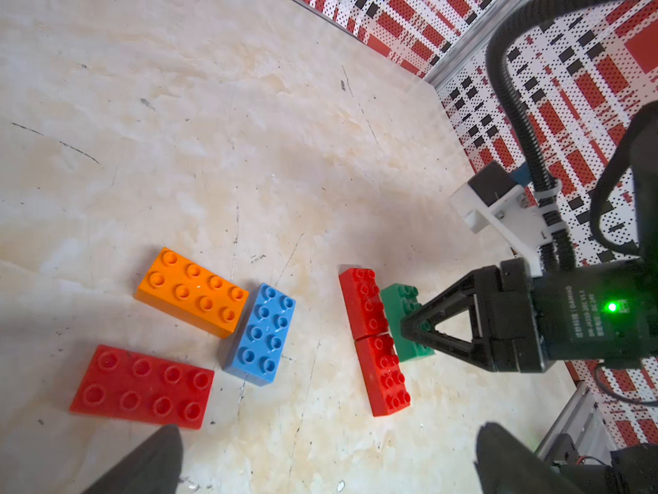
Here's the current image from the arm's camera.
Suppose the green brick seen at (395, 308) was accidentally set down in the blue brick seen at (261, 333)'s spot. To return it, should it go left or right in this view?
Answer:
Right.
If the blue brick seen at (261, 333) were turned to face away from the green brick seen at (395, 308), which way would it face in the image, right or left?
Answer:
Left.
